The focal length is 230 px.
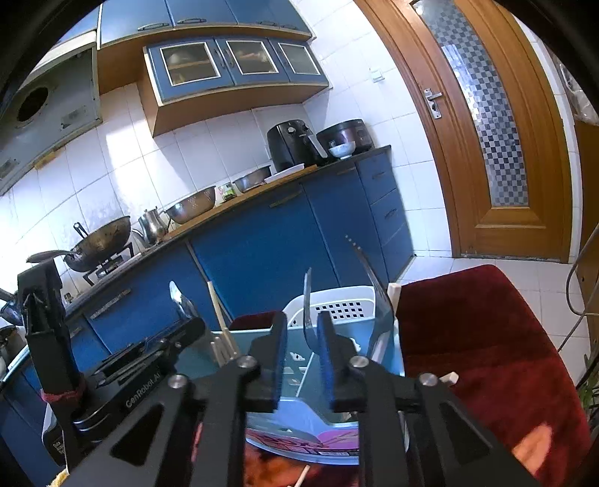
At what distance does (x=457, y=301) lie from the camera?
0.290 m

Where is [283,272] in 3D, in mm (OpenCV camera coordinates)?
(-61, 42, 809)

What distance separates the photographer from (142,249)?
0.903 meters

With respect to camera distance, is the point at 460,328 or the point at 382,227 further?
the point at 382,227

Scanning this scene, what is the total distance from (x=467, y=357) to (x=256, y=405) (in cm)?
26.4

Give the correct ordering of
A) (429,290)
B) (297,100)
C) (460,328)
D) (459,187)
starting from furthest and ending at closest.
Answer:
(297,100) > (459,187) > (429,290) > (460,328)

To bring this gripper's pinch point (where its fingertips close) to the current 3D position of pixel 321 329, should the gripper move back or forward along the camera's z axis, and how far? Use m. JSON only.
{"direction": "back", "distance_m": 0.026}

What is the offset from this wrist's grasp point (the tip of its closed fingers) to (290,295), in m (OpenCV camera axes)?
(-0.038, 0.092, 0.704)

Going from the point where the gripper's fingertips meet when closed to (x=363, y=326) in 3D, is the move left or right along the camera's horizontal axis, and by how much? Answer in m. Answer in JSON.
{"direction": "right", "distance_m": 0.043}

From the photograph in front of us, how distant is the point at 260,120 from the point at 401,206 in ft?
3.520

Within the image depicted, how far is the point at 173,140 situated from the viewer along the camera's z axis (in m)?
0.954

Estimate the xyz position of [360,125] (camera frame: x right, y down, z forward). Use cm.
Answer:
(35.3, -79.4, 115.1)

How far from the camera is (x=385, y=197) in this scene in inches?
48.84

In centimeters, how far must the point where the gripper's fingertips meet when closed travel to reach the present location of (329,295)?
18.8

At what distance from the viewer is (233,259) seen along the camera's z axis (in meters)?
0.687

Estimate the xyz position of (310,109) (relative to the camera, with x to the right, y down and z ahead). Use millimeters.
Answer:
(78, -1128, 1459)

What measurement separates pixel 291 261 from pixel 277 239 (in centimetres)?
10.0

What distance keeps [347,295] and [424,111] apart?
1.261 metres

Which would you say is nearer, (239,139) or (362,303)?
(362,303)

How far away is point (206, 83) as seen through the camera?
73.5cm

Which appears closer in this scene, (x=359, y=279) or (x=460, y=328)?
(x=460, y=328)

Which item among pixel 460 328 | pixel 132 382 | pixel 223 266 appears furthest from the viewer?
pixel 223 266

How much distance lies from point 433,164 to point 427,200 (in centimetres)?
24.4

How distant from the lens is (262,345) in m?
0.092

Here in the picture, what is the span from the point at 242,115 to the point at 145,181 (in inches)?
28.18

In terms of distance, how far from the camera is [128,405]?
0.263ft

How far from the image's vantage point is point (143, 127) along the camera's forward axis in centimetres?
83.3
